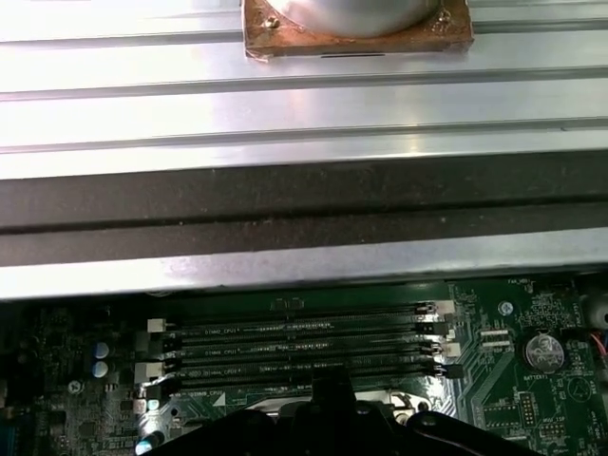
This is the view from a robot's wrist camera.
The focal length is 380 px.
From where the picture was taken, the slatted table at pixel <285, 94> is about 0.254 m away.
Measured from the camera, the point at <432, 346> is 0.189 m away.
The straight-line distance between the point at <432, 346> and the slatted table at pixel <285, 94> is 0.181 m.
Between the point at <205, 370> and the point at <359, 124>, the one lying at greater depth is the point at <359, 124>.
The distance between the camera and the point at <509, 353> comes out to 0.200 m.
